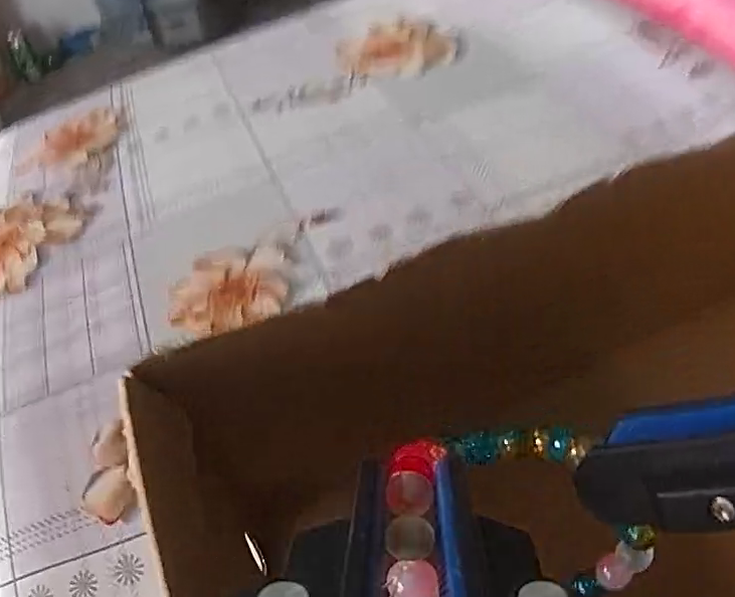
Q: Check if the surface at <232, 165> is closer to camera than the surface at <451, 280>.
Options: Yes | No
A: No
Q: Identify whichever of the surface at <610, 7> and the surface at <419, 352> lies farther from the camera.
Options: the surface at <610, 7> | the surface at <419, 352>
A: the surface at <610, 7>
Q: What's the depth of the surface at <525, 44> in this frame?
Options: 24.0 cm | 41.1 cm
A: 41.1 cm
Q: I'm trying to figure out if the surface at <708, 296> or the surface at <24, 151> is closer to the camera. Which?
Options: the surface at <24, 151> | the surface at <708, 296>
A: the surface at <708, 296>
